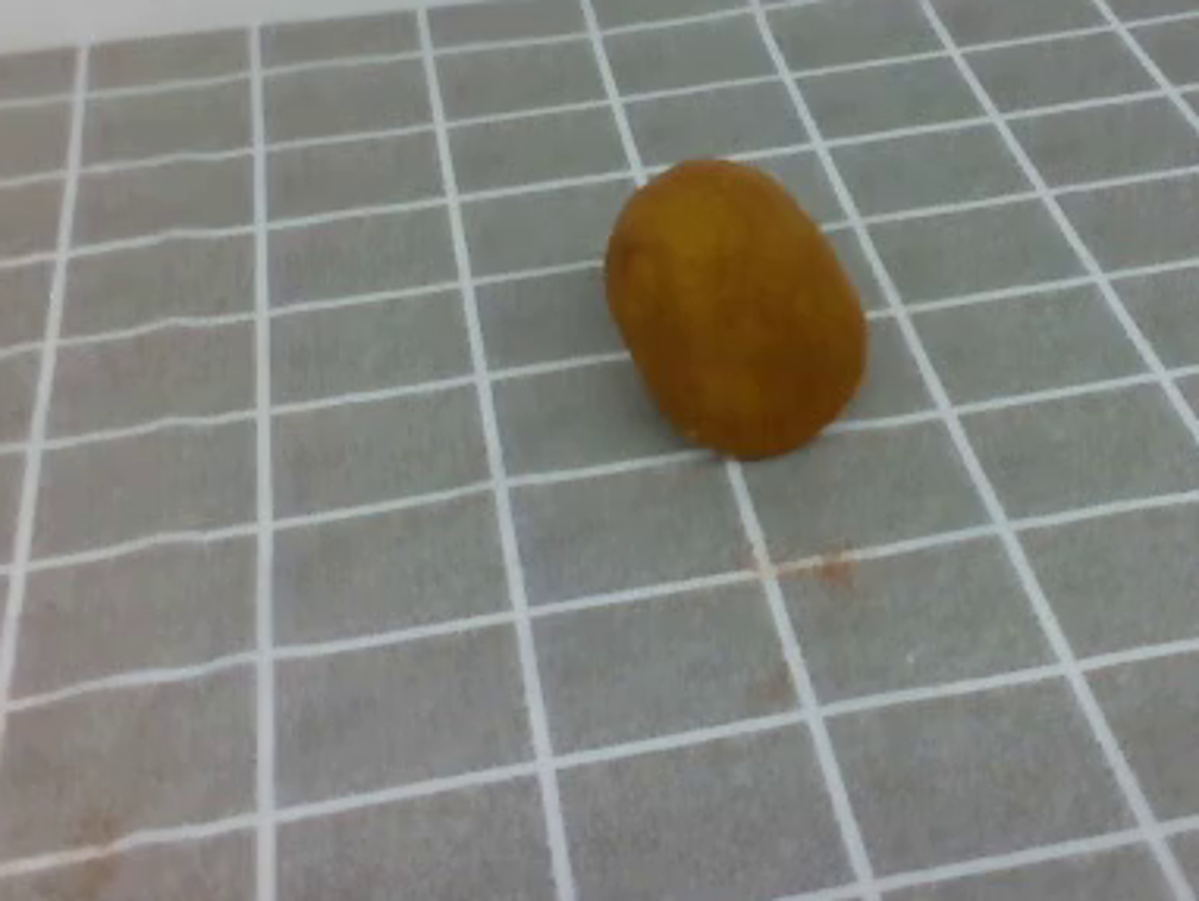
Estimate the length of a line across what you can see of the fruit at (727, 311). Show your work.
Actual span ≈ 5.0 cm
Edge pixels: (631, 360), (836, 258)
Span in pixels = sqrt((836 - 631)^2 + (360 - 258)^2) = 229 px
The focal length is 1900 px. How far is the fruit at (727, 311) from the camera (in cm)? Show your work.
Distance = focal length * actual span / span in pixels = 1900 * 5.0 / 229 = 41.5 cm
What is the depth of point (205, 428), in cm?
41.9
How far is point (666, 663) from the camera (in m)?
0.37
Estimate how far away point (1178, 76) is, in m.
0.56
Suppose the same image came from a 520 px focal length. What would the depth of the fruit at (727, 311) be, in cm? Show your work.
Distance = focal length * actual span / span in pixels = 520 * 5.0 / 229 = 11.4 cm
